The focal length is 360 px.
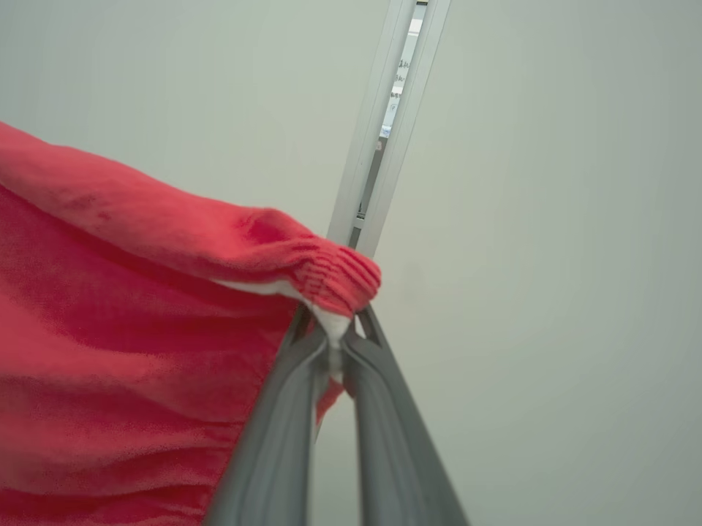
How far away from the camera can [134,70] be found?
0.62m

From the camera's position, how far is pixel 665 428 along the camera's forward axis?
0.48 meters

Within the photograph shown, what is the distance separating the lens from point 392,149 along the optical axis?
1.820 ft

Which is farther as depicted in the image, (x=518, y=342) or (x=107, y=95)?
(x=107, y=95)

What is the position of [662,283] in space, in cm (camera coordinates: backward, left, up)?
(-48.3, -39.7, -2.6)

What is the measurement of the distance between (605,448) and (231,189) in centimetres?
67.8

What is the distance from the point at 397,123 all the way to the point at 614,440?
0.53 m

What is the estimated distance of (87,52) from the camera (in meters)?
0.58

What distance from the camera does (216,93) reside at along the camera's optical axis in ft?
2.04

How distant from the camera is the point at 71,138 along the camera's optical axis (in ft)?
2.14

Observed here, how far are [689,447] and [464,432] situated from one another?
27.4cm

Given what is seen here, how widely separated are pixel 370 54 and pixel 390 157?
6.65 inches

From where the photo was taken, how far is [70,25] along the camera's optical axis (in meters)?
0.57

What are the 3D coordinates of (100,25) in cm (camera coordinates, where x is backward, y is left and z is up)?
(-57.3, 43.0, 41.1)

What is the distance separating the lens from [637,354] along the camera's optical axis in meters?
0.49

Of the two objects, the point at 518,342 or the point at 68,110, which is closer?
the point at 518,342

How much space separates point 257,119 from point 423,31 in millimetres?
292

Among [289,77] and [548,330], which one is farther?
[289,77]

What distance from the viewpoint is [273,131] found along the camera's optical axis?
1.974 ft

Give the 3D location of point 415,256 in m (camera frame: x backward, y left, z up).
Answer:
(-0.551, -0.096, 0.011)

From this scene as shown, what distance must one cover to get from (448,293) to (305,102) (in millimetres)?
380
